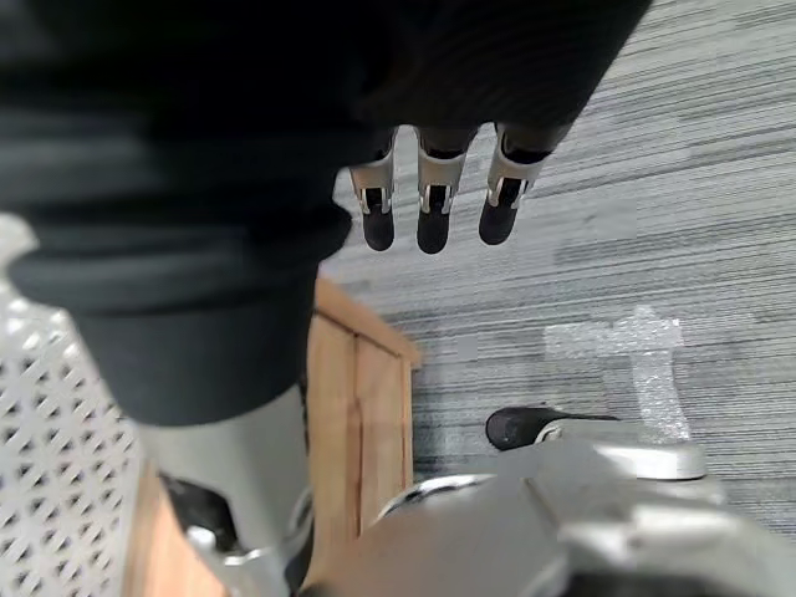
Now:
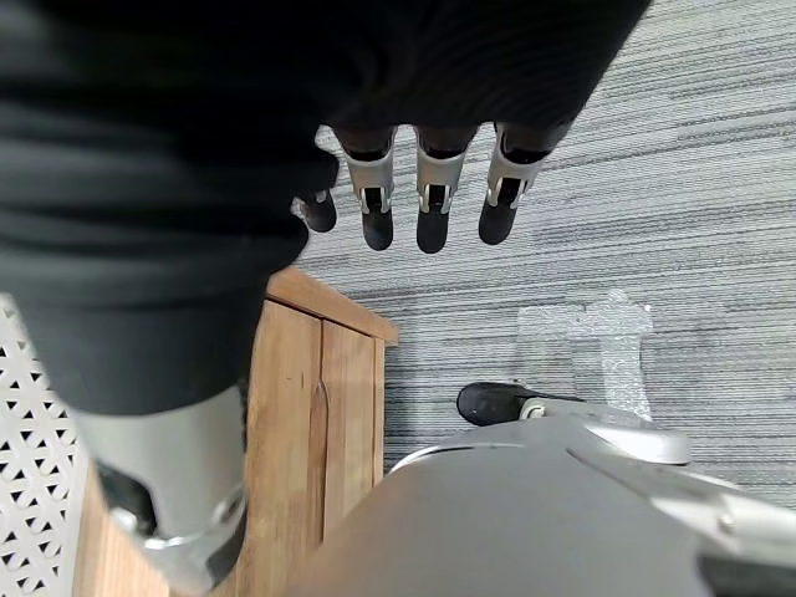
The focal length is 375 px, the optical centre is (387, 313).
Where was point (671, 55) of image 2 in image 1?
[678, 81]
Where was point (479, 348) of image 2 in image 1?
[506, 368]
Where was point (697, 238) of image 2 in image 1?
[719, 251]
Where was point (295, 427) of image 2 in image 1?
[333, 444]
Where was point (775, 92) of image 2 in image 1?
[783, 111]
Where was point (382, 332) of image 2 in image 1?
[408, 353]
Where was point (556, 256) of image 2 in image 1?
[579, 274]
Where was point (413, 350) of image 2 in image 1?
[438, 372]
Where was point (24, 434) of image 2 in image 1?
[83, 441]
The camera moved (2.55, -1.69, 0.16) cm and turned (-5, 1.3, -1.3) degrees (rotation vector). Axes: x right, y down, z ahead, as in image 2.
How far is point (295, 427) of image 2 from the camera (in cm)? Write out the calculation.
Match in image 1: (333, 444)
Lens distortion: small
Corrected for the turn = (333, 444) rotated by (5, -1.3, 1.3) degrees = (323, 407)
Parallax in x = 323 - 295 = 28 px
Pixels from centre = 323 - 387 = -64 px
Depth = (focal length * move right - pixels from centre * move ahead) / parallax = (375 * 2.55 - (-64) * 0.16) / 28 = (956.25 - (-10.24)) / 28 = 966.49 / 28 = 34.5 cm
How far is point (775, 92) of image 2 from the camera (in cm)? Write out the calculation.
Match in image 1: (783, 111)
Lens distortion: too large to triangulate
Estimated depth ≈ 57.1 cm
